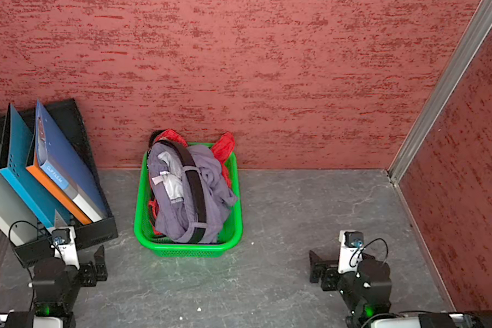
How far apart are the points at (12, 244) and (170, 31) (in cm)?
63.0
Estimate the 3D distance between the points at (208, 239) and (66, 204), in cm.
34.9
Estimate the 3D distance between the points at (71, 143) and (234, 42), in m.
0.516
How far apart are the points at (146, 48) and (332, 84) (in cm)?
48.4
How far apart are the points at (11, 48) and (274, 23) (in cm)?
62.8
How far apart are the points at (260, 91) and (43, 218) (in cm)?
64.0
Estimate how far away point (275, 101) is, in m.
1.073
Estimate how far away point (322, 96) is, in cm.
105.5
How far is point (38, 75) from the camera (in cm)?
101.3
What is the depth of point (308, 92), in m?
1.055
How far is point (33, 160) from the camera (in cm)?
83.4
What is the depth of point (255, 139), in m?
1.192
